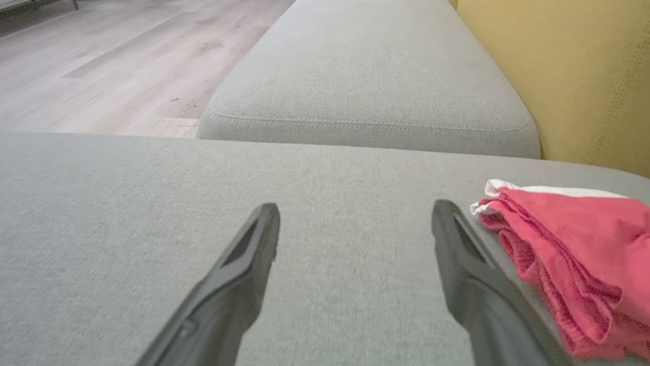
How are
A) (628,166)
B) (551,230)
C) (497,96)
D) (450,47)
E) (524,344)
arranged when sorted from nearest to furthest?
(524,344) < (551,230) < (628,166) < (497,96) < (450,47)

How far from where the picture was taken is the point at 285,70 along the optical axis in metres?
0.67

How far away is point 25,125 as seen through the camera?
1292 millimetres

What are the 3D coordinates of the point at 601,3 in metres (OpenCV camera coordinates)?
(0.370, -0.241, 0.473)

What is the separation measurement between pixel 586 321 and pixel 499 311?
190mm

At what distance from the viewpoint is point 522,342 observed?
0.208ft

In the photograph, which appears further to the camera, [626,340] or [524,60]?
[524,60]

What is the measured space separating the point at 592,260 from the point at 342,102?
43.3cm

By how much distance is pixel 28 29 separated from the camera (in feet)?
7.42

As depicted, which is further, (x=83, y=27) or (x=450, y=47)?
(x=83, y=27)

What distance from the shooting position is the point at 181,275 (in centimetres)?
26.9

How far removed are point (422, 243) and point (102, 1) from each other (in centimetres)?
343.7

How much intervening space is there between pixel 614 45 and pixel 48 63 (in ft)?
7.04

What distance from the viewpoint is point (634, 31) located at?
421 millimetres

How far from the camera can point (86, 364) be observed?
0.724 ft

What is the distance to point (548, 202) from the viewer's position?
0.936 ft

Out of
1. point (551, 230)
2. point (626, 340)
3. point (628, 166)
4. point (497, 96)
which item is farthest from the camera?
point (497, 96)

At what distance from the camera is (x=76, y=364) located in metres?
0.22

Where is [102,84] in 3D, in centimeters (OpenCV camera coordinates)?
(-89.6, -39.9, 157.5)

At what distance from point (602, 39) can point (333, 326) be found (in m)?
0.51

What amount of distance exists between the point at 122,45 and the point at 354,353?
2208 millimetres

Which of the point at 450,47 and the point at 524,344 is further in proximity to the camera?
the point at 450,47

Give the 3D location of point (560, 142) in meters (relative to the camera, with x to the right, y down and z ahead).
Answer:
(0.358, -0.061, 0.549)
